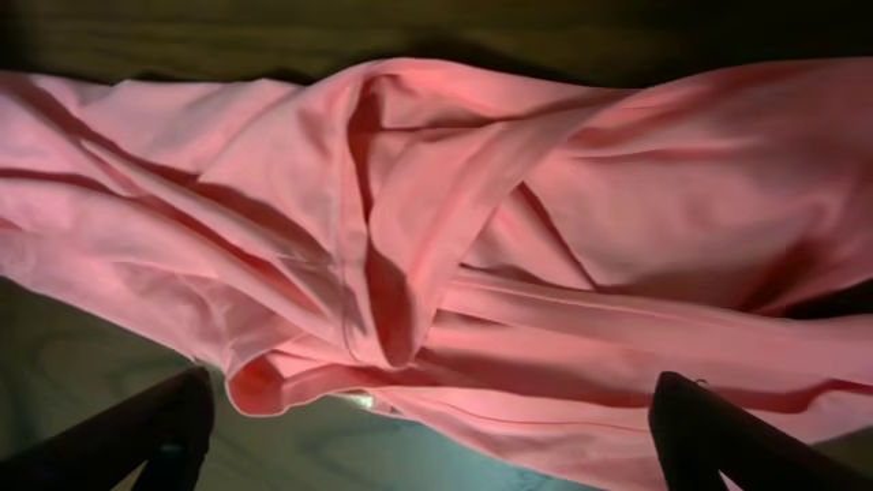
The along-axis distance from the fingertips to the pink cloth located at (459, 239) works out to 0.118 meters.
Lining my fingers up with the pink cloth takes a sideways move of 0.012 meters right.
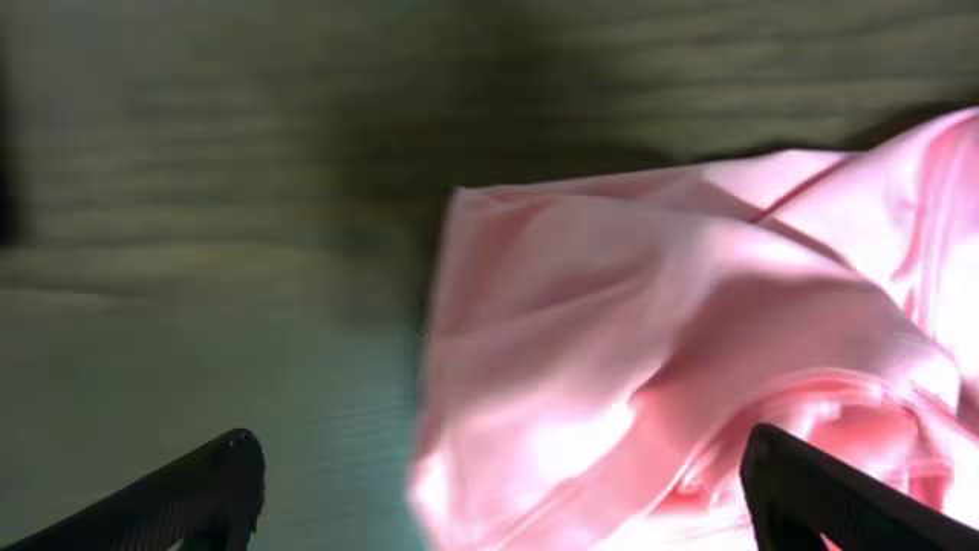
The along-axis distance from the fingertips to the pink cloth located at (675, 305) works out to 0.057 meters.
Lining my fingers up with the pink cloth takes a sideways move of 0.054 meters right.
